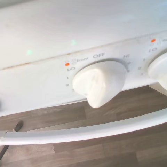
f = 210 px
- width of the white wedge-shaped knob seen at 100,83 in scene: 4.7 centimeters
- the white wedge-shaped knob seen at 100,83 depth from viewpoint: 17.3 centimeters
